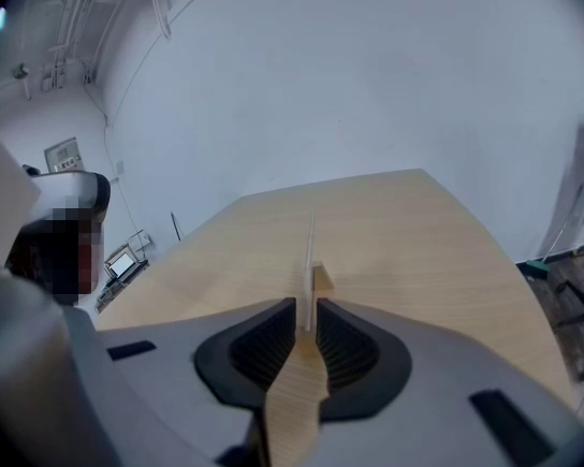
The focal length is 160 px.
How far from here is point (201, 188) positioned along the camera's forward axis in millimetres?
1069

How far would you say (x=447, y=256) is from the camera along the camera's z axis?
0.671 feet

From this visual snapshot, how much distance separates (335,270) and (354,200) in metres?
0.286

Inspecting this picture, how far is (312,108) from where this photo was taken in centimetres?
57.8

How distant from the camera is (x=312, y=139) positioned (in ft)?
2.148

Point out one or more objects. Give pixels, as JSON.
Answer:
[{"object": "card", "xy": [308, 256]}]

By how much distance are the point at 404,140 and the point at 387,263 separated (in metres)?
0.588

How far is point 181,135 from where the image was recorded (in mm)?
874

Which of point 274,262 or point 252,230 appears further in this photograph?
point 252,230

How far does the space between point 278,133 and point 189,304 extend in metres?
0.750

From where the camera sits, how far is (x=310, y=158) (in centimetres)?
70.9

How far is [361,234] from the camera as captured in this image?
1.077 feet

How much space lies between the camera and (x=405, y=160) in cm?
55.4

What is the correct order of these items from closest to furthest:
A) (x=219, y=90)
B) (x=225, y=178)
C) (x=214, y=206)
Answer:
(x=219, y=90), (x=225, y=178), (x=214, y=206)

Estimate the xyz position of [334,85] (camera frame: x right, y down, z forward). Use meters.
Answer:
(0.164, -0.597, 0.489)

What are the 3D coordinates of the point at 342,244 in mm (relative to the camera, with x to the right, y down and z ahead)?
(104, 23, 322)

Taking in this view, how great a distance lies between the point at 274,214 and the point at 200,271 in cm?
30.0

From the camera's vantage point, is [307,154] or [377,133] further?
[307,154]
